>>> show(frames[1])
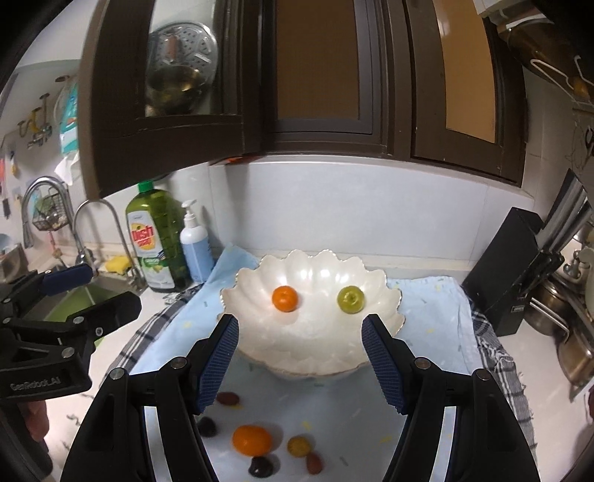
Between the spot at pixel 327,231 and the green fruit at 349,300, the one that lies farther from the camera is the spot at pixel 327,231.
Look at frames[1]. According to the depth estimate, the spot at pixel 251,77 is 32.7 cm from the camera.
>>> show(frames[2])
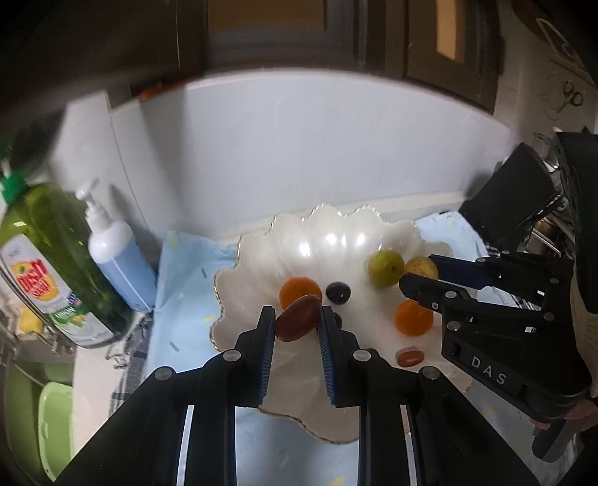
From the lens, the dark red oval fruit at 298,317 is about 11.7 cm away.
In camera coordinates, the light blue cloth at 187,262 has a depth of 27.6 cm.
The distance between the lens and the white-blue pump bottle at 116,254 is 18.7 cm.
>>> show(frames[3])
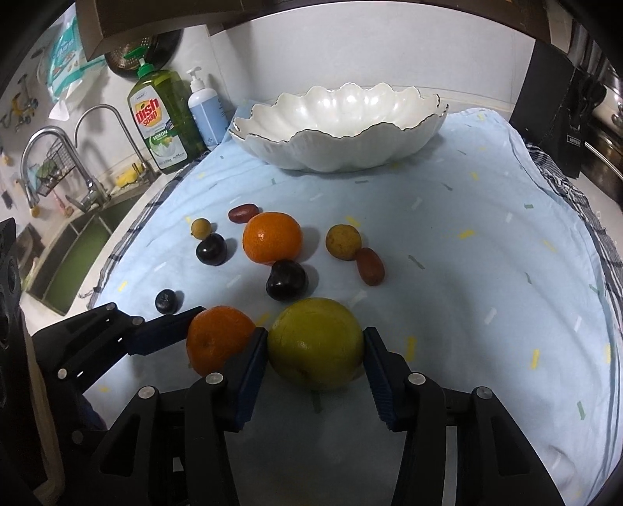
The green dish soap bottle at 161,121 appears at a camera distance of 31.3 cm.
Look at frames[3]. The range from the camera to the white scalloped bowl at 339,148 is 19.3 cm.
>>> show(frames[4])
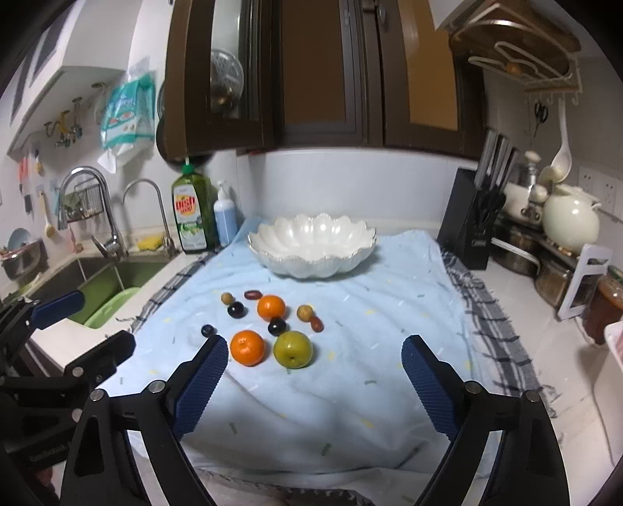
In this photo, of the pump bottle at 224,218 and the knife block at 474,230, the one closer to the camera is the knife block.
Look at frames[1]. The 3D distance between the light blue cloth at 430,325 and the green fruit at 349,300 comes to 16.1 cm.
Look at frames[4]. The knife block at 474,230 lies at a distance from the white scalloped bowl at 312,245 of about 40.1 cm.
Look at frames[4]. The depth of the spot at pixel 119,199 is 66.5 cm.
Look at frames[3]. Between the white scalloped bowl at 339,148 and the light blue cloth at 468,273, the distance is 14.7 cm.
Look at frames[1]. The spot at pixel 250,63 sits 31.1 cm from the camera.
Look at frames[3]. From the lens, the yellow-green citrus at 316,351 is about 9.7 cm away.
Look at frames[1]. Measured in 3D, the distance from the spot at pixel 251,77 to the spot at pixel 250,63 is 3.1 cm.
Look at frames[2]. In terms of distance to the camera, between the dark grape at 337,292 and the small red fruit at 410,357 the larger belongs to the dark grape.
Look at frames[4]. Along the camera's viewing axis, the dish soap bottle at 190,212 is 55.9 cm out.
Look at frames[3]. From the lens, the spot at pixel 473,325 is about 12.4 cm away.
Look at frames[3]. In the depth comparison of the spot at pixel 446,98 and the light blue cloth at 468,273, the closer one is the light blue cloth at 468,273.
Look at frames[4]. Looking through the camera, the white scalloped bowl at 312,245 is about 61.1 cm away.
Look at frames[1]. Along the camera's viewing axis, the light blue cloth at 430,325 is 34.8 cm out.
